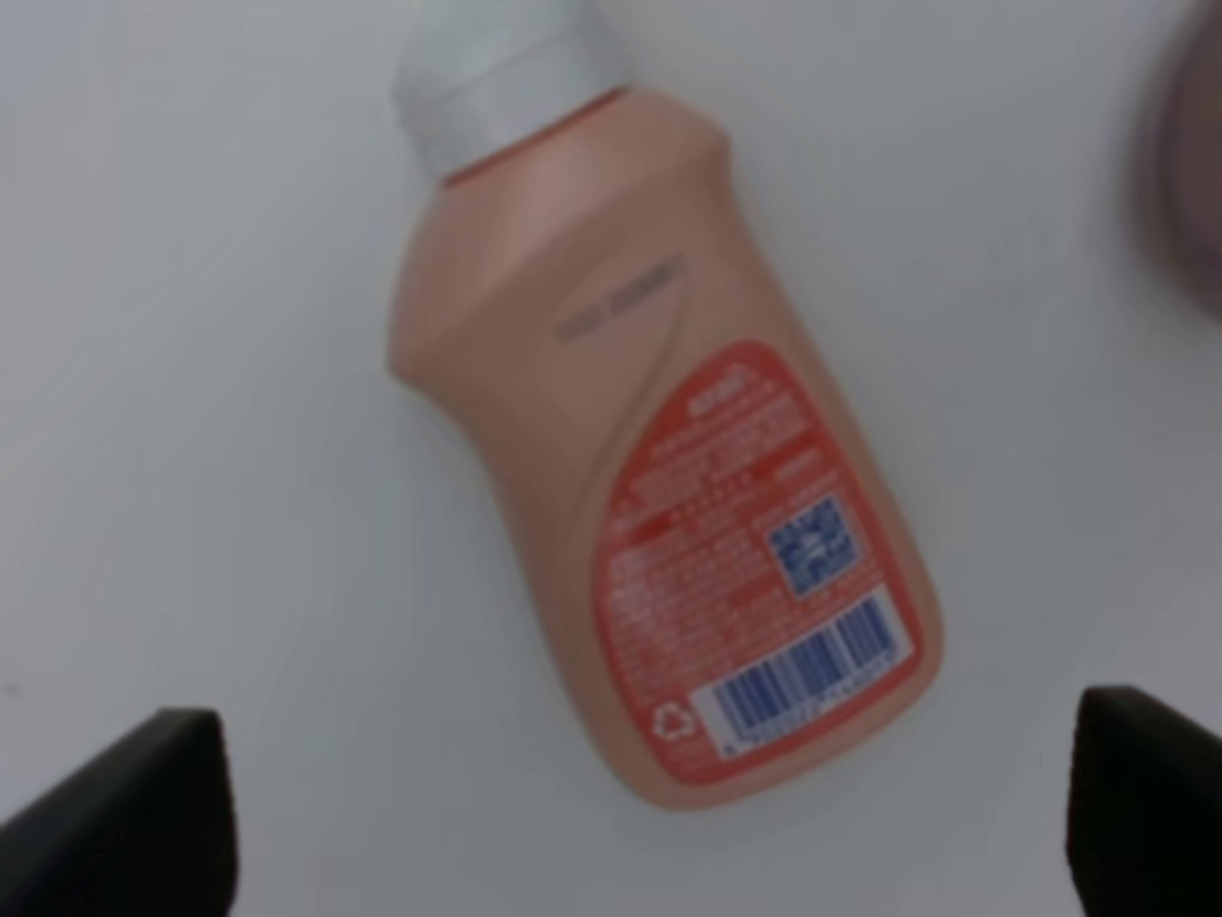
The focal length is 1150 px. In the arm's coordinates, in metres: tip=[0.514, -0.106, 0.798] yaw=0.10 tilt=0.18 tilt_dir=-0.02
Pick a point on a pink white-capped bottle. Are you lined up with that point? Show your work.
Pink white-capped bottle: at (667, 514)
Going straight down, the gripper lands at: (593, 591)
Error right in the picture ≈ 0.010 m
Error up in the picture ≈ 0.011 m
Picture right, in the arm's axes = (cos(yaw), sin(yaw)) = (cos(0.10), sin(0.10)) = (0.995, 0.100)
Picture up, in the arm's axes = (-sin(yaw), cos(yaw)) = (-0.100, 0.995)
Move = error right · picture right + error up · picture up = 0.010 · (0.995, 0.100) + 0.011 · (-0.100, 0.995) = (0.009, 0.012) m
New position = tip + move = (0.514, -0.106) + (0.009, 0.012) = (0.523, -0.094) m
Distance to move = √(0.009² + 0.012²) = 0.015 m
Lined up (within 0.02 m)? 0.015 < 0.02, so yes
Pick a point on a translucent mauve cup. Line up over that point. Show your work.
Translucent mauve cup: at (1192, 174)
Going straight down, the gripper lands at: (593, 591)
Error right in the picture ≈ 0.099 m
Error up in the picture ≈ 0.045 m
Picture right, in the arm's axes = (cos(yaw), sin(yaw)) = (cos(0.10), sin(0.10)) = (0.995, 0.100)
Picture up, in the arm's axes = (-sin(yaw), cos(yaw)) = (-0.100, 0.995)
Move = error right · picture right + error up · picture up = 0.099 · (0.995, 0.100) + 0.045 · (-0.100, 0.995) = (0.094, 0.055) m
New position = tip + move = (0.514, -0.106) + (0.094, 0.055) = (0.608, -0.051) m
Distance to move = √(0.094² + 0.055²) = 0.109 m
Lined up before the move (within 0.02 m)? 0.109 ≥ 0.02, so no
